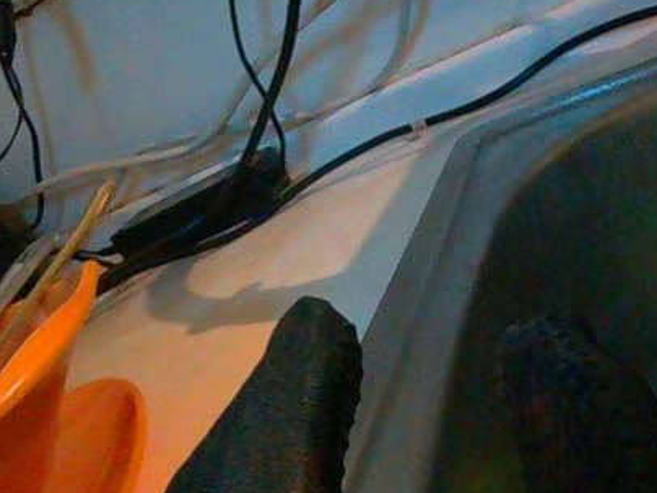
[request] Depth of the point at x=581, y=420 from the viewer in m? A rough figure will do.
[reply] 0.07m
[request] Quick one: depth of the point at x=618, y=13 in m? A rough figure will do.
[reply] 0.37m
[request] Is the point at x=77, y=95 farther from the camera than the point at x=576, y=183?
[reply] yes
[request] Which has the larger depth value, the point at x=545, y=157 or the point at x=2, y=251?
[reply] the point at x=2, y=251
